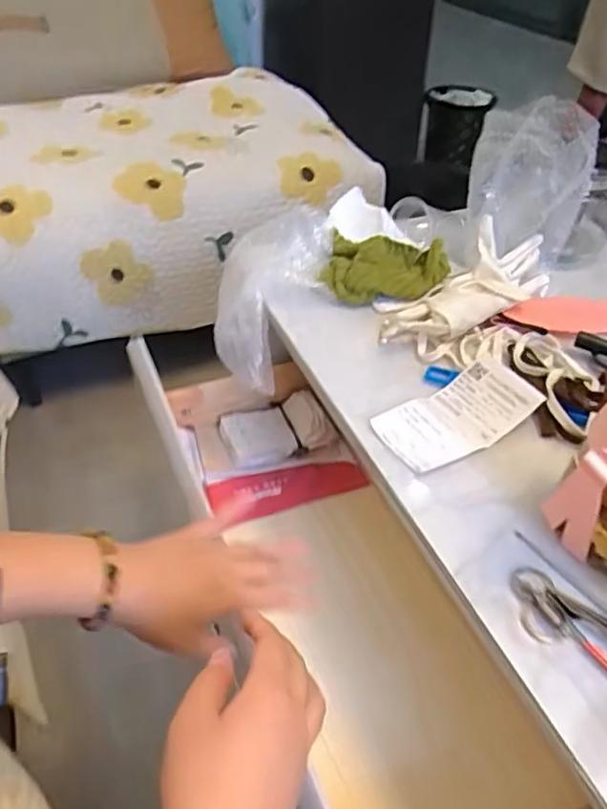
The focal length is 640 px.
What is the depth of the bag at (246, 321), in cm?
73.4
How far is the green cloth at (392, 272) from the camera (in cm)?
75.6
